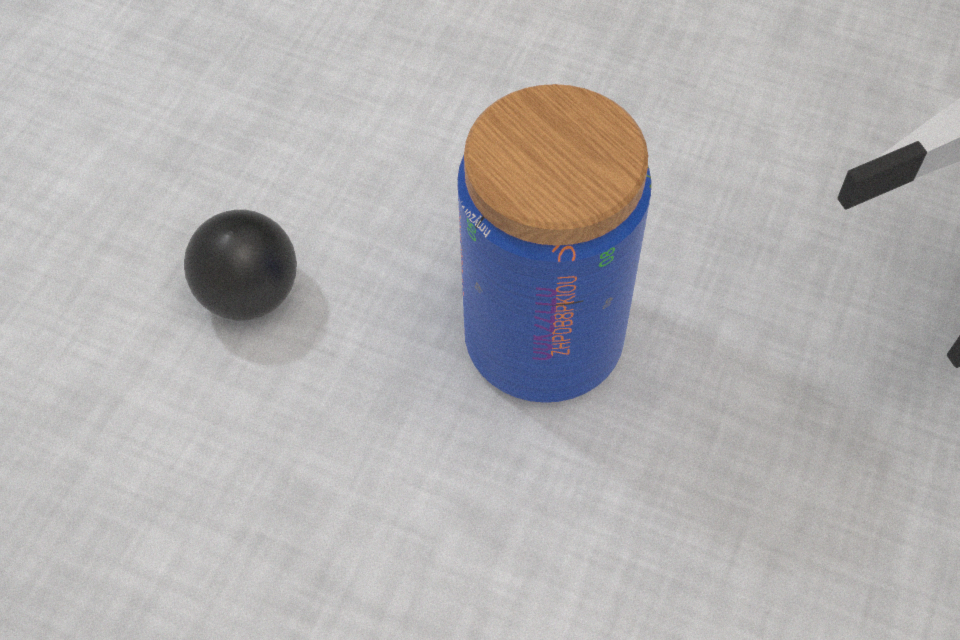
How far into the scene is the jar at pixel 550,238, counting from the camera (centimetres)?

~48.5 centimeters

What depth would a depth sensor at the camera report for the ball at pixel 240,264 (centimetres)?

~59.2 centimeters

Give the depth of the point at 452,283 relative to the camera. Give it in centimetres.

~64.6 centimeters

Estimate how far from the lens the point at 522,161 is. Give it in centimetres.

~49.4 centimeters

